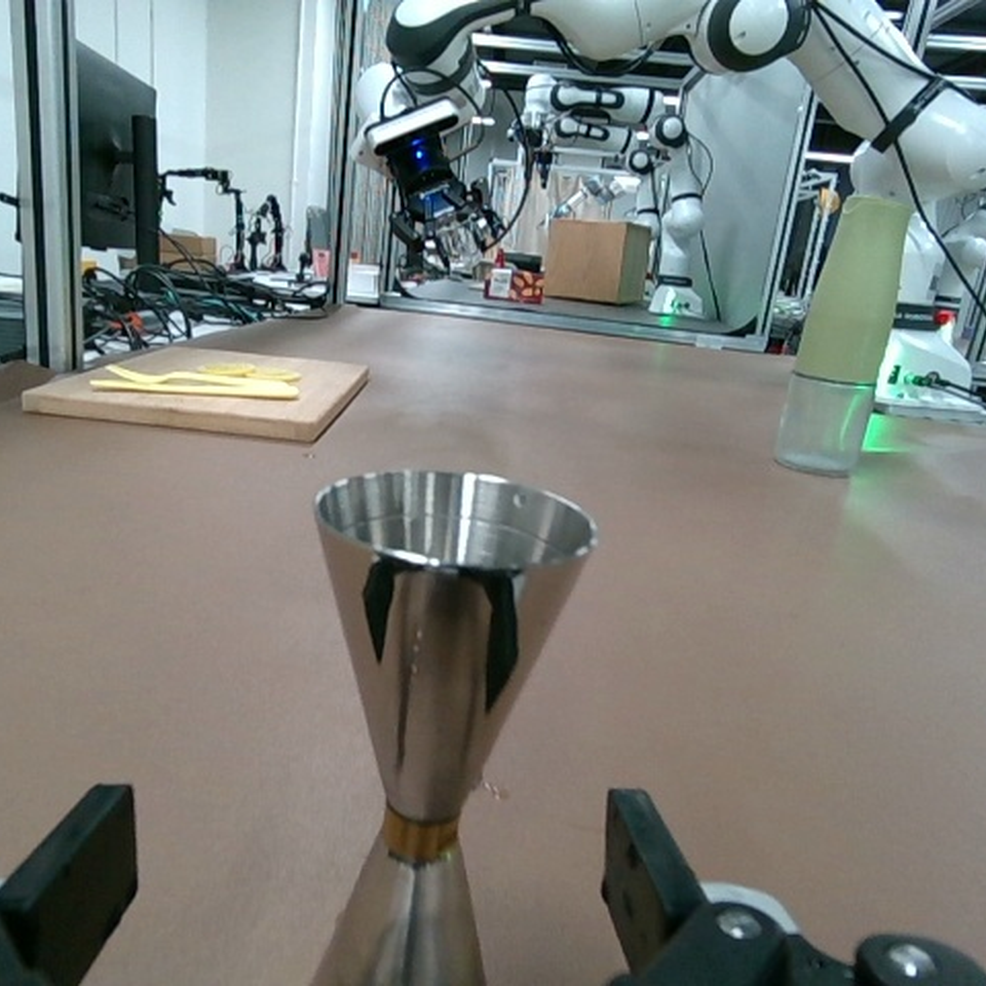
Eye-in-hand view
Determine, in the wrist camera frame, whether the TCP must shift up or down to point straight at the jigger at (x=438, y=615). Reply in plain English.

The answer is up.

In the left-right direction, how far is the jigger at (x=438, y=615) from the fingers in inches? Reply in plain English.

Best guess: 0.5 inches to the right.

